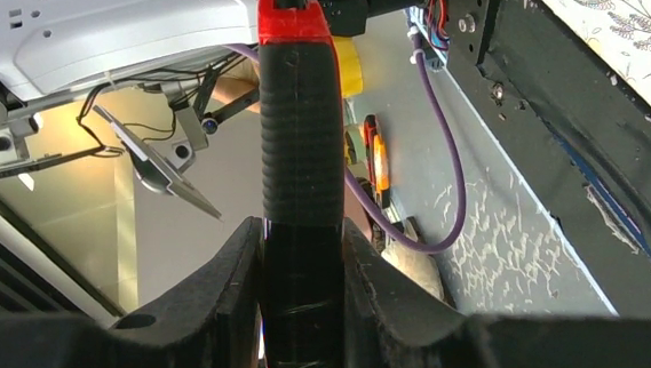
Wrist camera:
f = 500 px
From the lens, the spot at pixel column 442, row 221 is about fifty-nine centimetres away.
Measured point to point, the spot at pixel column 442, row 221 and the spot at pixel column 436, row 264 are nine centimetres apart.
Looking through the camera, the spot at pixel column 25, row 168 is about sixty-nine centimetres away.
